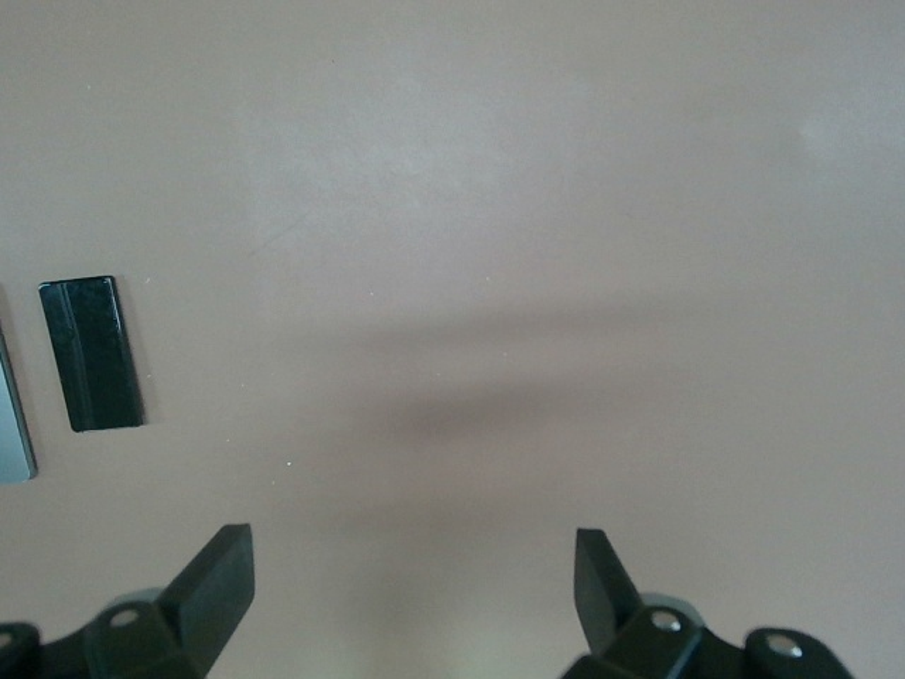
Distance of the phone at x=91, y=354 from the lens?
About 0.561 meters.
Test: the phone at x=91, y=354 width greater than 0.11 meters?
Nope.
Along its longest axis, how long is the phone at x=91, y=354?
About 0.157 meters.
